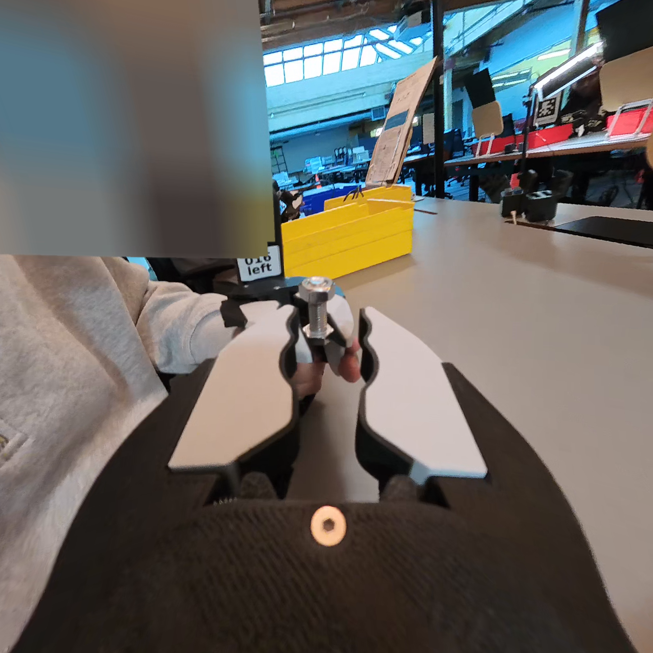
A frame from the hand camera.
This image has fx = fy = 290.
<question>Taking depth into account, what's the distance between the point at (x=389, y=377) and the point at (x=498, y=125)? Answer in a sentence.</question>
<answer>As the crow flies, the point at (x=389, y=377) to the point at (x=498, y=125) is 3058 millimetres.</answer>
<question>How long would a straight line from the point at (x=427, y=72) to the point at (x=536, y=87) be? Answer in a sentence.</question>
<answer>The direct distance between the point at (x=427, y=72) and the point at (x=536, y=87) works out to 1150 millimetres.</answer>
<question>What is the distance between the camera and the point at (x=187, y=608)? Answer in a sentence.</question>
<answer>The distance from the camera to the point at (x=187, y=608) is 41 millimetres.</answer>
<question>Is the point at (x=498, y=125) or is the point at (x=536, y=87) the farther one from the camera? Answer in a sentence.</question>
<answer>Comparing the point at (x=536, y=87) and the point at (x=498, y=125), the more distant object is the point at (x=498, y=125).</answer>
